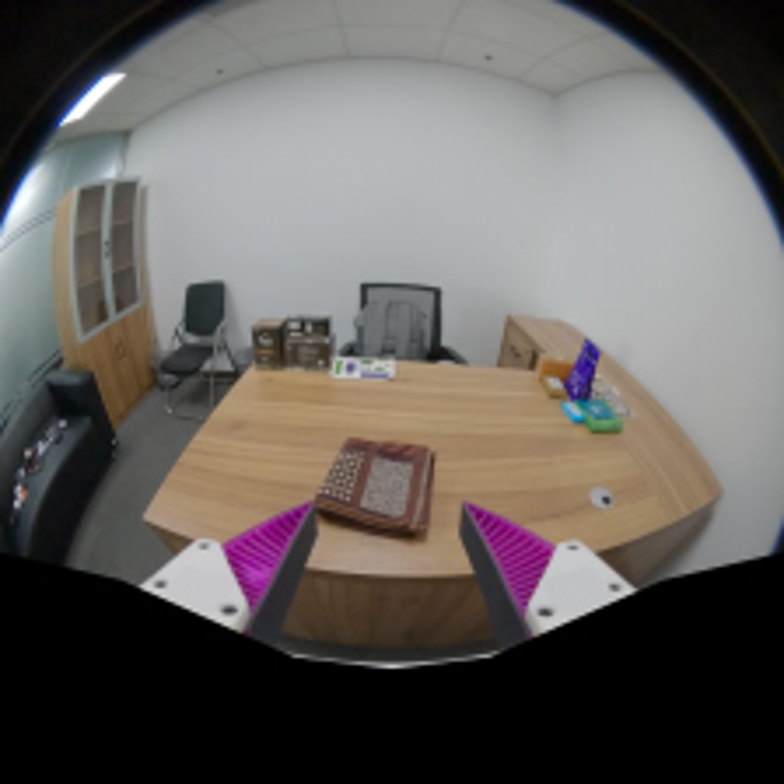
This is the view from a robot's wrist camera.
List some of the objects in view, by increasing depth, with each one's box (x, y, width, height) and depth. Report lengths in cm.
- brown patterned folded cloth: [315, 438, 119, 98], 51.0 cm
- green packet: [578, 399, 45, 35], 74.1 cm
- purple bag: [564, 340, 34, 59], 84.4 cm
- brown cardboard box: [252, 318, 32, 53], 85.3 cm
- brown cardboard box: [284, 336, 48, 35], 88.7 cm
- orange box: [536, 357, 38, 42], 96.3 cm
- gray backpack: [354, 301, 73, 59], 136.5 cm
- black office chair: [340, 284, 126, 80], 140.3 cm
- wooden cabinet: [497, 318, 45, 53], 150.2 cm
- black office chair: [158, 280, 80, 140], 200.8 cm

